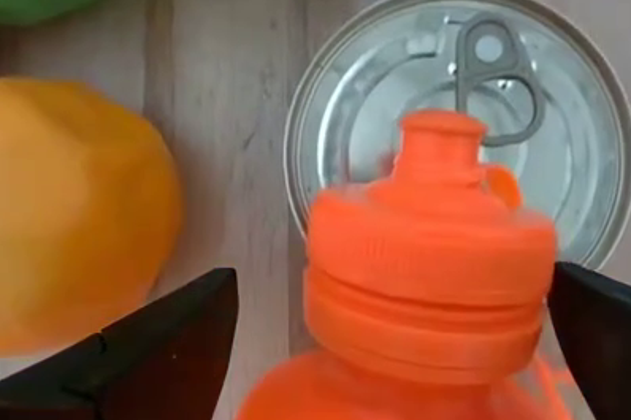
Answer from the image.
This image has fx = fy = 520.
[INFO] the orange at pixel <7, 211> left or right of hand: left
